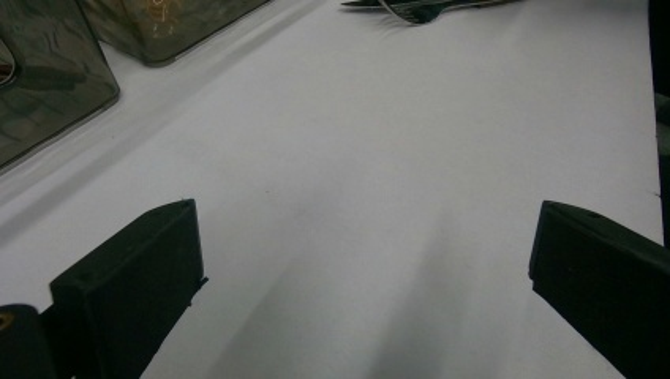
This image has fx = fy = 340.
Now determine: the point at <481, 294> or the point at <634, 152>, which is farther from the camera?
Answer: point at <634, 152>
Now determine: the point at <277, 237> or the point at <410, 62>, which is farther from the camera?
Answer: point at <410, 62>
Now determine: the point at <215, 273> or the point at <247, 201>, which is farther from the camera?
Answer: point at <247, 201>
Checking: how far is the point at <312, 327> from my camera right now? (Unit: centimetres)
Answer: 12
I need the actual distance from the point at <277, 237> to the point at <215, 273>, not the on-screen one. (Unit: centimetres)
Answer: 3
